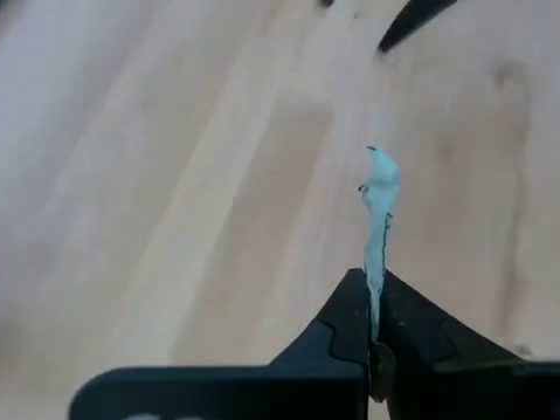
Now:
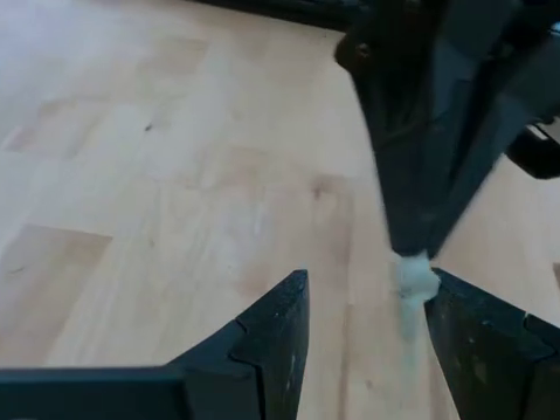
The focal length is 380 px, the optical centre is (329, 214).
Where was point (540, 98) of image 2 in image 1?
out of view
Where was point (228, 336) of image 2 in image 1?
on the gripper
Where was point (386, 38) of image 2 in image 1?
out of view
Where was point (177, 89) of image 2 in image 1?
out of view
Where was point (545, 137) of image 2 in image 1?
out of view
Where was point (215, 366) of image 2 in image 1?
on the gripper
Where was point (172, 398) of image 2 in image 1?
on the gripper
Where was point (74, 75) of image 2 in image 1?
out of view
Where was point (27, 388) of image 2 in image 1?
on the gripper
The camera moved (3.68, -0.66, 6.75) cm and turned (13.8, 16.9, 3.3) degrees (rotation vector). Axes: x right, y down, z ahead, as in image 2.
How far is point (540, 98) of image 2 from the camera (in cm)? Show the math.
Match in image 1: out of view, so can't triangulate
Estimated depth ≈ 11.9 cm
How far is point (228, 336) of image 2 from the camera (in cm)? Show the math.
Match in image 1: it moves with the camera, so can't triangulate
Estimated depth ≈ 6.7 cm
